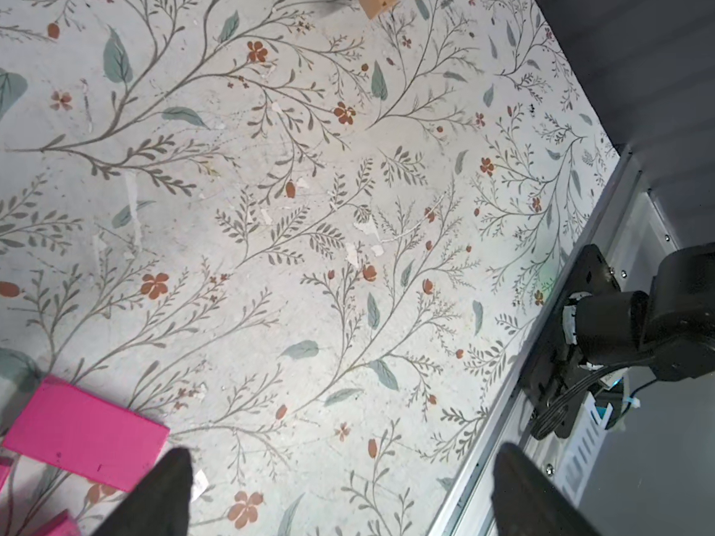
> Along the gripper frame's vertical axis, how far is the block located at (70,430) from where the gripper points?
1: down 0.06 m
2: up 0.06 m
1
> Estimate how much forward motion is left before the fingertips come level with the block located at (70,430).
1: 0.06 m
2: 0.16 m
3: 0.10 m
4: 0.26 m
1
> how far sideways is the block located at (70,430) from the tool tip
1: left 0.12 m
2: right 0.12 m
1
